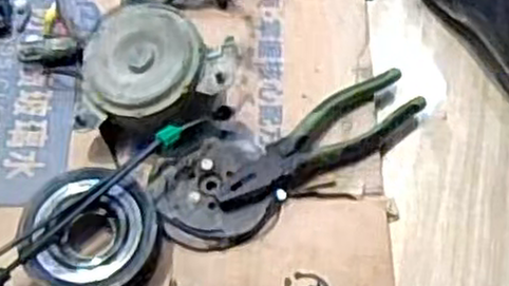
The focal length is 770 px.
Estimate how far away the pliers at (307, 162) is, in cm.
64.6
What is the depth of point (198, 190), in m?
0.635
